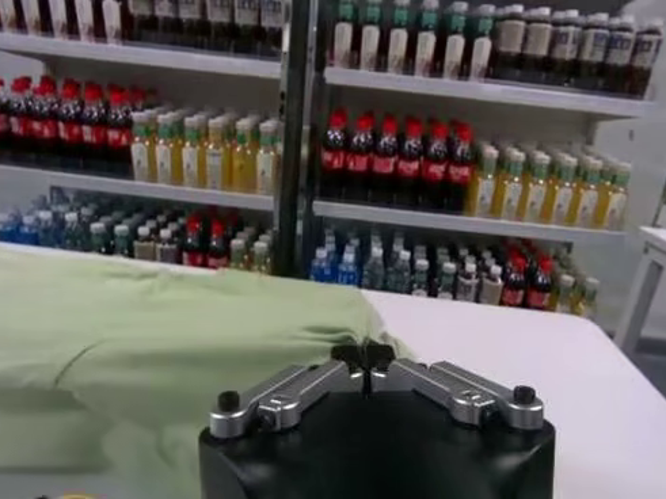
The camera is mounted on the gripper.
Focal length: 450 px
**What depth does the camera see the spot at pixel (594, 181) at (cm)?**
122

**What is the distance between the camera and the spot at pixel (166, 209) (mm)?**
1561

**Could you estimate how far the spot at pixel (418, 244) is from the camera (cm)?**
145

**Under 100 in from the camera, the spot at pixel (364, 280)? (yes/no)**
Yes

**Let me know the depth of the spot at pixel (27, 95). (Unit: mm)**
1289

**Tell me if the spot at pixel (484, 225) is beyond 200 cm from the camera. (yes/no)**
No

